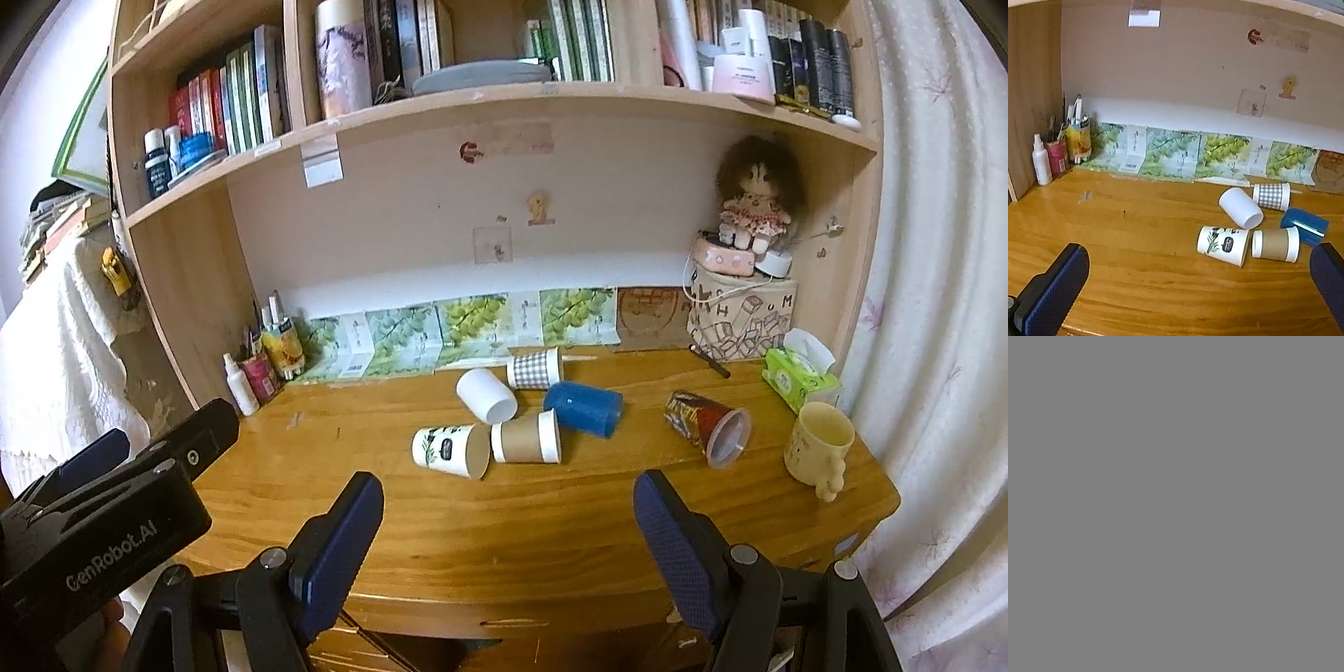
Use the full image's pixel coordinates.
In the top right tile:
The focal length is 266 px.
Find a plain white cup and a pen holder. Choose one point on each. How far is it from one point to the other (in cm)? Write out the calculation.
Plain white cup: pixel (1240, 208), depth ≈ 55.0 cm
Pen holder: pixel (1058, 153), depth ≈ 62.0 cm
Offset across the image ≈ 46.6 cm
Depth offset = 62.0 - 55.0 = 7.0 cm
Straight-line distance = sqrt(offset across the image^2 + depth offset^2) = sqrt(46.6^2 + 7.0^2) = 47.1 cm
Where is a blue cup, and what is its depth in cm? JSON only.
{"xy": [1304, 221], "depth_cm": 51.9}
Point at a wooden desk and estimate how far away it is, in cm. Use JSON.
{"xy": [1132, 282], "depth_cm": 41.1}
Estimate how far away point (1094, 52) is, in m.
0.631
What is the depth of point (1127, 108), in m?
0.711
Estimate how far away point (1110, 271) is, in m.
0.424
